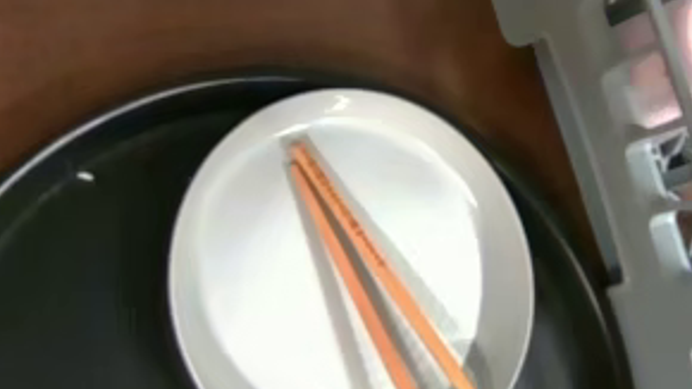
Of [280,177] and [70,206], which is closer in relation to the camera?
[70,206]

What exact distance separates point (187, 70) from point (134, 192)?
0.219 ft

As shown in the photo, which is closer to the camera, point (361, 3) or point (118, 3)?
point (118, 3)

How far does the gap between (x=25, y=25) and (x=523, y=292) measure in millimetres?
273

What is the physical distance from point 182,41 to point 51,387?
0.561ft

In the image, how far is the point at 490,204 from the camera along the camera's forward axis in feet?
1.345

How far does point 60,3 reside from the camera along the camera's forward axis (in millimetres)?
365

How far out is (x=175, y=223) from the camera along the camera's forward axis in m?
0.361

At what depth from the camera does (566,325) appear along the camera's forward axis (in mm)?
425

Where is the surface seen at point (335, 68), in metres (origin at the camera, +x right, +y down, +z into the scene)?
(-0.005, -0.067, 0.414)

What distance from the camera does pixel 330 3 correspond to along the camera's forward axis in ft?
1.385

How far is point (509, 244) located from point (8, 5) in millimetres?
267

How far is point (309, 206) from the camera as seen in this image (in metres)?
0.381

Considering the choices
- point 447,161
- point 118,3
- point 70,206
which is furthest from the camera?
point 447,161

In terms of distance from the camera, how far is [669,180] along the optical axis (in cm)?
39.1

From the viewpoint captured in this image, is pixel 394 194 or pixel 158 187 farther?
pixel 394 194

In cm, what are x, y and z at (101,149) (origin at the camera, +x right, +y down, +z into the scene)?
(-10.8, -2.0, 35.0)

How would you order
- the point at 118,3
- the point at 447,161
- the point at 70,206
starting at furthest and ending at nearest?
the point at 447,161
the point at 118,3
the point at 70,206

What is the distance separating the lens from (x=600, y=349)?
0.419m

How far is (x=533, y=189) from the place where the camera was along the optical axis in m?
0.422

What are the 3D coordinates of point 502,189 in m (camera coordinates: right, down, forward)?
(0.082, -0.002, 0.405)

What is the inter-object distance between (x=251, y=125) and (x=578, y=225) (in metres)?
0.208

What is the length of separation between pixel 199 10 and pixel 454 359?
21.8 centimetres
